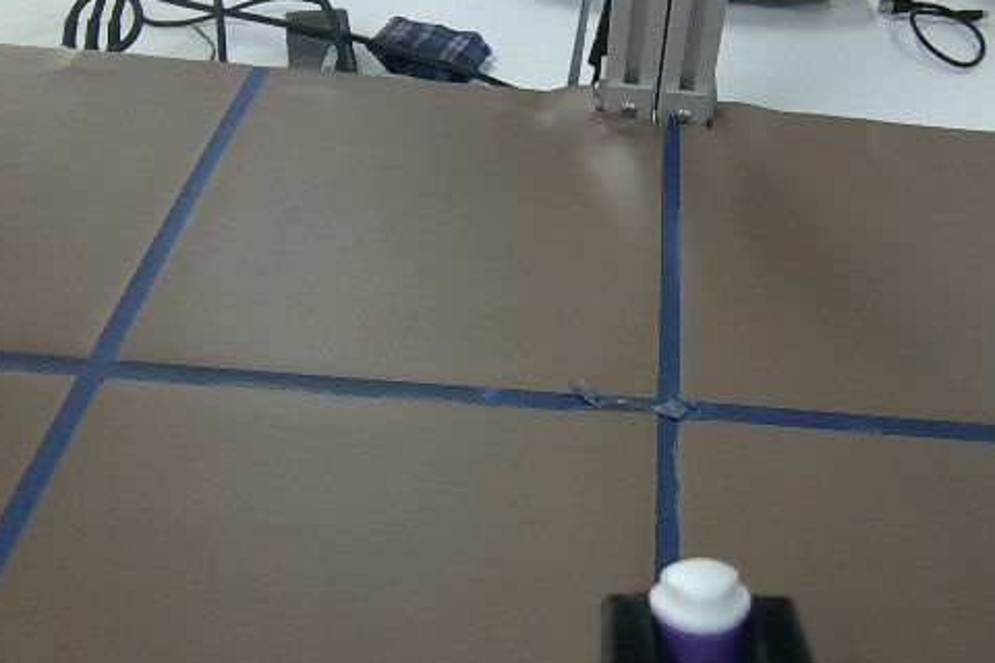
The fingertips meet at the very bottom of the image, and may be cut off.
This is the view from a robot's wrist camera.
Which gripper-frame move puts the fingers right at the purple pen at pixel (697, 597) in centimeters? Round it.
left 0 centimeters / up 2 centimeters / back 2 centimeters
